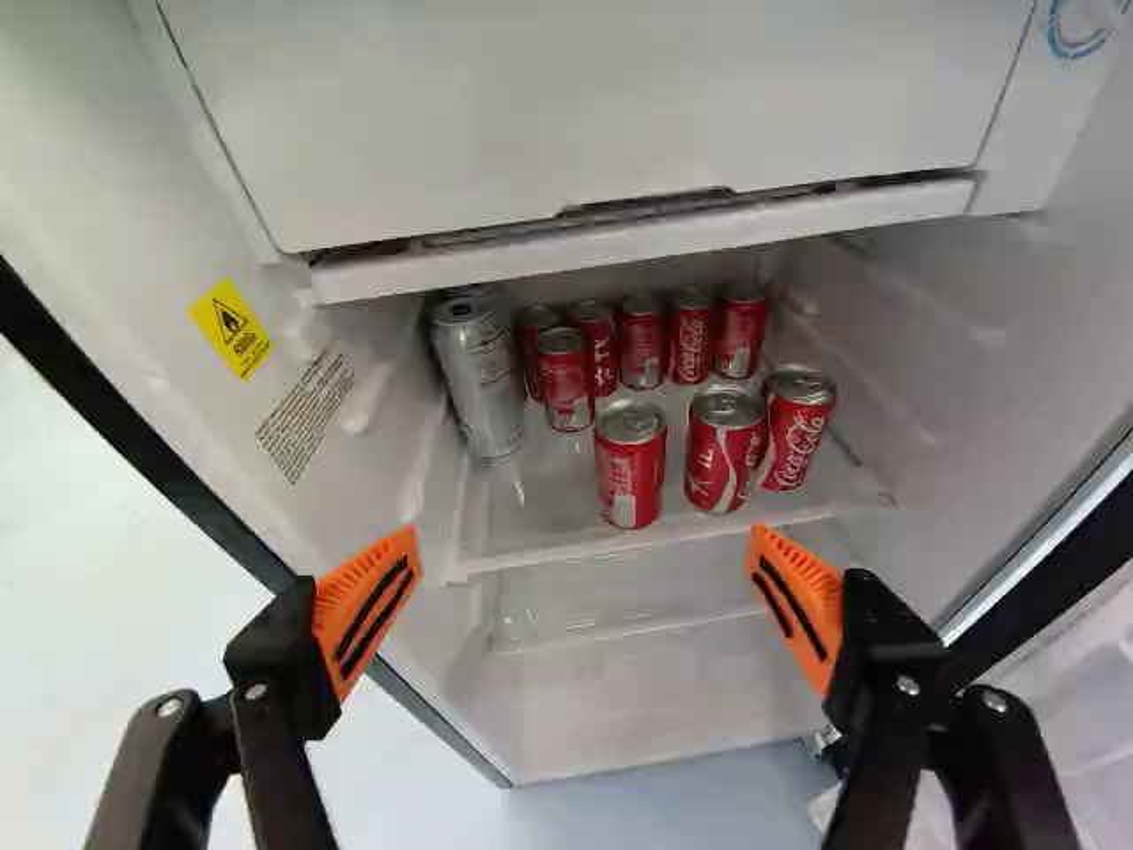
What's the straight distance from the silver can seen at (473, 346) over to the red can seen at (631, 432)?
Answer: 0.163 m
Need to know how long the red can seen at (631, 432) is before moving on.
Answer: 0.109 m
For the silver can seen at (473, 346), is its width over 0.1 m? Answer yes or no.
Answer: no
How long do you think the silver can seen at (473, 346) is?
Answer: 0.161 m
Determine the physical width of the red can seen at (631, 432).
Answer: 0.052 m
